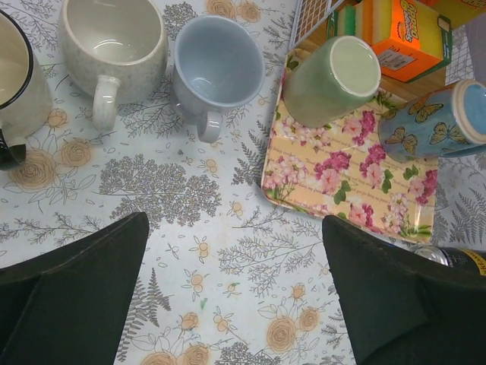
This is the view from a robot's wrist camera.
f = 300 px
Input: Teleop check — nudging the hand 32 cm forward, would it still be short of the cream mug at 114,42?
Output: no
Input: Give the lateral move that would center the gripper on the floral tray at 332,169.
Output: Estimate: 13 cm right.
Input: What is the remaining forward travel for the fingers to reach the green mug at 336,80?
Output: Around 21 cm forward.
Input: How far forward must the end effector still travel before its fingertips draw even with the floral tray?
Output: About 20 cm, forward only.
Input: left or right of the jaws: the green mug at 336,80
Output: Confirmed: right.
